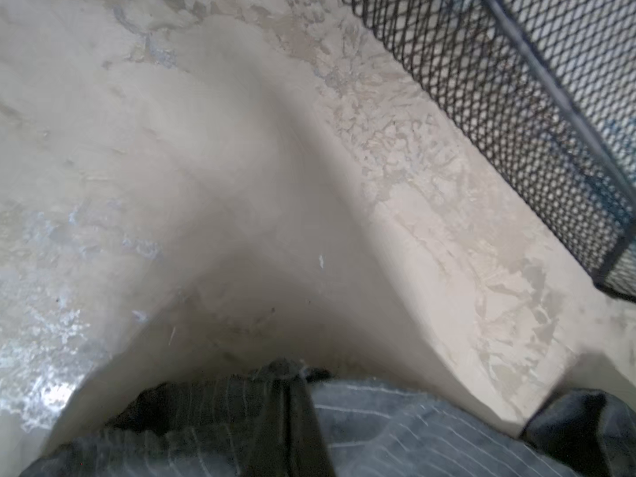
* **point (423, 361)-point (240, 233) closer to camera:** Point (240, 233)
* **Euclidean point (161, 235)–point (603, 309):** 403 mm
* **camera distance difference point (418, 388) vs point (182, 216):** 84 mm
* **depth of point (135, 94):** 149 mm
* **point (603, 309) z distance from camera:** 320 mm
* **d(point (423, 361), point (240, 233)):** 176 mm
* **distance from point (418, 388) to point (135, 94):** 277 mm
